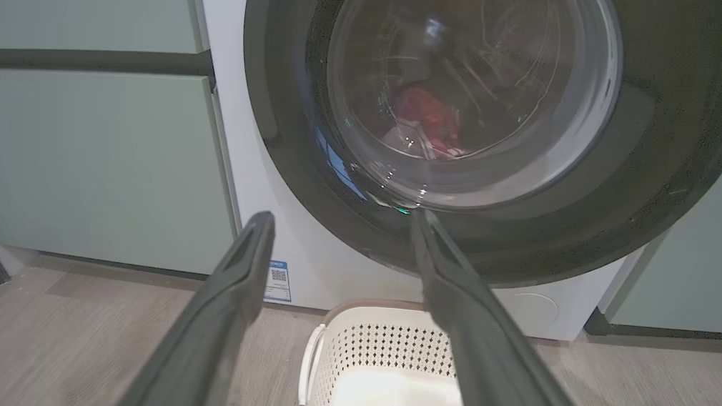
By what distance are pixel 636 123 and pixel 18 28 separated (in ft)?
2.609

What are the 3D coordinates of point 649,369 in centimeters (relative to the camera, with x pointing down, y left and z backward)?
(30.2, -52.0, -64.0)

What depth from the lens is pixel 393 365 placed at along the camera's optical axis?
61.3 centimetres

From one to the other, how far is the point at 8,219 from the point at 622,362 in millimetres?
1246

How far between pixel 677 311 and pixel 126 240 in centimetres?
98.6

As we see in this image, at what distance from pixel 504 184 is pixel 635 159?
5.66 inches

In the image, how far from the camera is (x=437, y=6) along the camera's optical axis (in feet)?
1.247

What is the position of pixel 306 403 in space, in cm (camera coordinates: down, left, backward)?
(24.4, 6.7, -43.9)

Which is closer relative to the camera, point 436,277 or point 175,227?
point 436,277

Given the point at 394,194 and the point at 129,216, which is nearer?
the point at 394,194

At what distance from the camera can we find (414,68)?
43.0 centimetres

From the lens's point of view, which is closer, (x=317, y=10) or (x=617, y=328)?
(x=317, y=10)

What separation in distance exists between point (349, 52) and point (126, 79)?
0.316m

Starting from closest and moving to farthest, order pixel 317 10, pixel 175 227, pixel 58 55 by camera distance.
pixel 317 10, pixel 58 55, pixel 175 227

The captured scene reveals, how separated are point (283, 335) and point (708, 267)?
2.321ft

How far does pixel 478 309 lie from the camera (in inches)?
2.84

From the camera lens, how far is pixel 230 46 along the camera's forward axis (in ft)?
1.349

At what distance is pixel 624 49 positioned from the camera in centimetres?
35.1

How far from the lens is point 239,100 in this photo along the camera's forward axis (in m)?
0.452

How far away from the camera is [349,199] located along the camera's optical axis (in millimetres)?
495

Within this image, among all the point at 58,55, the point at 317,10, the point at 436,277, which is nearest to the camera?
the point at 436,277

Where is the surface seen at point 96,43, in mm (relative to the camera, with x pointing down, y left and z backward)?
(-211, 351, -433)

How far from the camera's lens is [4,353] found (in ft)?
2.159
